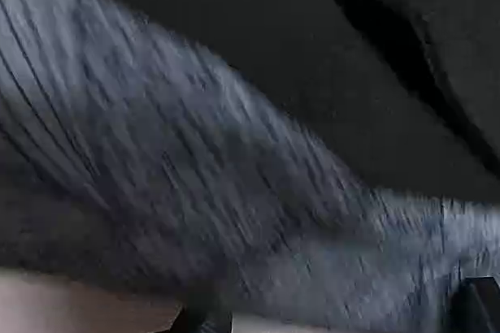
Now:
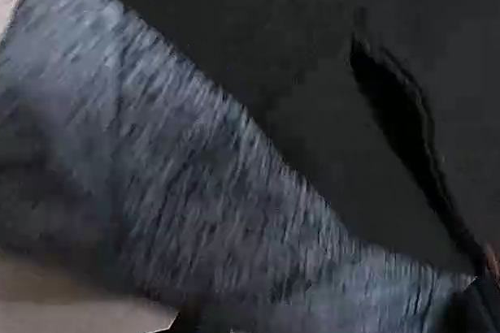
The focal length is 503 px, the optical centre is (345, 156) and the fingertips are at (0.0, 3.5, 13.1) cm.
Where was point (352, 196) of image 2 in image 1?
[361, 135]
